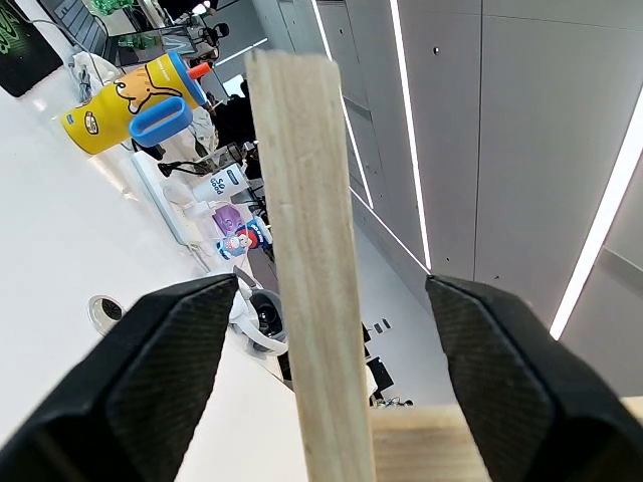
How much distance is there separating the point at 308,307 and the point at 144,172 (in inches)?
28.26

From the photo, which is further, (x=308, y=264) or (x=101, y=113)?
(x=101, y=113)

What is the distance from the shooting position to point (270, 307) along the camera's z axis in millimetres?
842

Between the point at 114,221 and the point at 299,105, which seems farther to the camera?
the point at 114,221

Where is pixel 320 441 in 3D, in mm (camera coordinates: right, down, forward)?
(-2, 49, 83)

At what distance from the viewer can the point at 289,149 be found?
0.267 ft

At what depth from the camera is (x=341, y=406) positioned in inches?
3.23

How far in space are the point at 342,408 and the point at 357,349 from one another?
1.7cm

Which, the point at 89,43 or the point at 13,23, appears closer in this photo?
the point at 13,23

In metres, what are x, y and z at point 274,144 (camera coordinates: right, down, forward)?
(-0.014, -0.032, 0.081)

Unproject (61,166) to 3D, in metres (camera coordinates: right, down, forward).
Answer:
(-0.360, -0.131, 0.411)

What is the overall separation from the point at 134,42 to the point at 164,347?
3.672 feet

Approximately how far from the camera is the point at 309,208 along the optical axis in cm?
8.0

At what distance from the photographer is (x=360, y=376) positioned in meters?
0.081

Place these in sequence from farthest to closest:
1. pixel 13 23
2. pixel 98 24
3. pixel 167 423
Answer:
pixel 98 24, pixel 13 23, pixel 167 423

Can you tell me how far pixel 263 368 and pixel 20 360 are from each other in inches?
21.85

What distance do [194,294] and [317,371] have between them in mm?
37

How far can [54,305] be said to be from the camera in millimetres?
287

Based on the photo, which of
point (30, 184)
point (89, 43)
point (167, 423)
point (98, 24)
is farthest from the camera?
point (98, 24)

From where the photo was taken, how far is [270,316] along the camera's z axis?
0.835m

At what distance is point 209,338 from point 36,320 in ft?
0.930

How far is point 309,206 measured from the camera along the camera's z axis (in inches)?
3.14

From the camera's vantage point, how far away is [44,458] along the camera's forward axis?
0.042m
